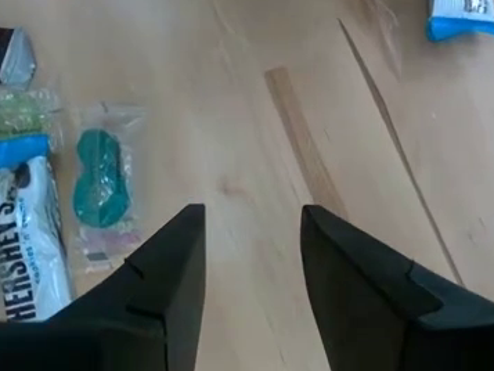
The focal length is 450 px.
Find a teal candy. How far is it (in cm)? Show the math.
Position in the image: (103, 200)
Edge pixels: (101, 130), (101, 227)
Size in pixels = 227 − 130 = 97 px
Real size ≈ 4.2 cm
Distance from the camera = focal length × real size / size in pixels = 450 × 4.2 / 97 = 19.5 cm
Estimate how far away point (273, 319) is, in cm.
18.6
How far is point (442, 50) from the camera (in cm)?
20.8
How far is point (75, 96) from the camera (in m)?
0.216
